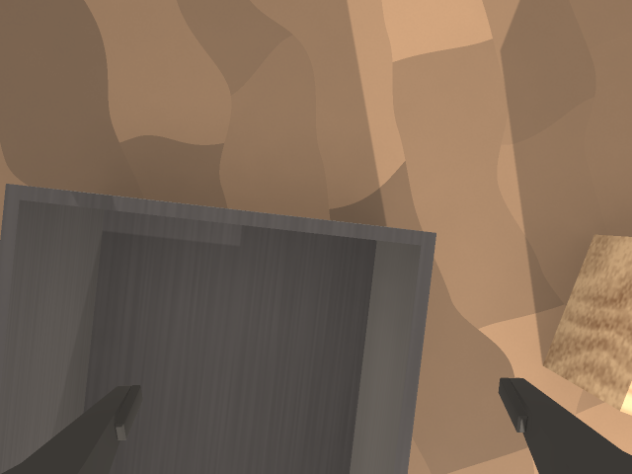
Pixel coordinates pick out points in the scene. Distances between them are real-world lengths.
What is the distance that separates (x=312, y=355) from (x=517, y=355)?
80mm

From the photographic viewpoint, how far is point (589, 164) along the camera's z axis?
0.24m

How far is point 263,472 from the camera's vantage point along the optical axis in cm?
23.2

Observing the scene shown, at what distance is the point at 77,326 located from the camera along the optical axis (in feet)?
0.69

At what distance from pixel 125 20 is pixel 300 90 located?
0.07 meters

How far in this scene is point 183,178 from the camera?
0.23m

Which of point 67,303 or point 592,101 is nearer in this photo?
point 67,303

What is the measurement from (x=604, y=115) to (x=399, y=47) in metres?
0.08

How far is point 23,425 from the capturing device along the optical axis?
17.1 cm

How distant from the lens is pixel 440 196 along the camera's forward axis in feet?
0.77

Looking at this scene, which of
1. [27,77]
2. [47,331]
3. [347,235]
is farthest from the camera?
[27,77]

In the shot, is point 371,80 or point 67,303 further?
point 371,80

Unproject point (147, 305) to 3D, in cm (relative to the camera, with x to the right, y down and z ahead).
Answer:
(-6.3, 2.6, 22.7)

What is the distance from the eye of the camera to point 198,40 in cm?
22.7

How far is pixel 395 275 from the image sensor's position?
0.19 metres

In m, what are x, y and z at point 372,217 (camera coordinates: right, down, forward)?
(0.022, -0.007, 0.233)

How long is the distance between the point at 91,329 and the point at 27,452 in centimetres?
5.7

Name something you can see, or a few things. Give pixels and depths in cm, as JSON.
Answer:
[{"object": "bin", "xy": [211, 333], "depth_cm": 22.9}]
